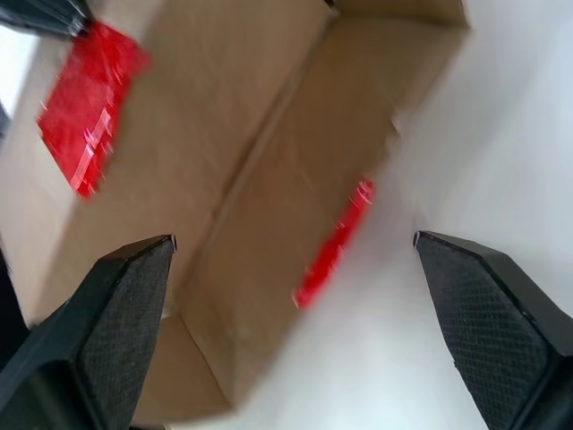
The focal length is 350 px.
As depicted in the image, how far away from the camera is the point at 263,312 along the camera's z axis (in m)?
0.13

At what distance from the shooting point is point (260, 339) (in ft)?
0.41

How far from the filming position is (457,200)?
0.10m

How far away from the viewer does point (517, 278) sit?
68 millimetres

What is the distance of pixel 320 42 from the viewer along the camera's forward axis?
146 mm

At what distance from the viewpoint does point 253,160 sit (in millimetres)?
142

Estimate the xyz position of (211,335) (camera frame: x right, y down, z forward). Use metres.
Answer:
(-0.028, 0.050, 0.143)

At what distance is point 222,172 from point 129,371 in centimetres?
8.4

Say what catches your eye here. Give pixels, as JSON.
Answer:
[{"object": "thin red strip", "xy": [333, 249]}]

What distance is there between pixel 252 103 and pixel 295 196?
39 millimetres

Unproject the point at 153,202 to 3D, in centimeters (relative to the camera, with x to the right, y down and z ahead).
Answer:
(-4.2, -0.4, 11.7)

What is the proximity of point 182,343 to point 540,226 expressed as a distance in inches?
5.15

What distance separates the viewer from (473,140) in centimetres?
10.4

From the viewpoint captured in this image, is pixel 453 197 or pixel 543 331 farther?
pixel 453 197

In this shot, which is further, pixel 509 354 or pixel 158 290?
pixel 158 290

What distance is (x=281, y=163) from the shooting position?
0.13 meters

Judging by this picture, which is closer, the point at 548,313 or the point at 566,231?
the point at 548,313

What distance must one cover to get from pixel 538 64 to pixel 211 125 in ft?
0.33
